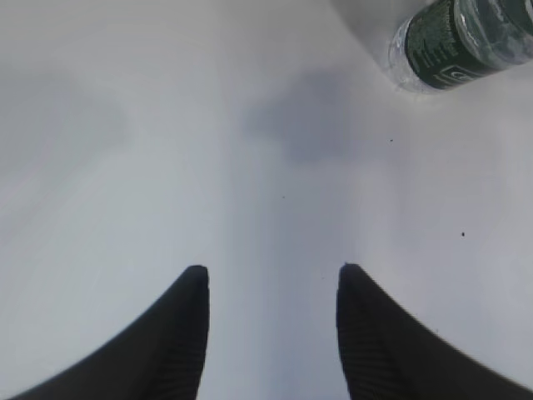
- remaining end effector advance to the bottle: 14.9 cm
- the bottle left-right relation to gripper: Right
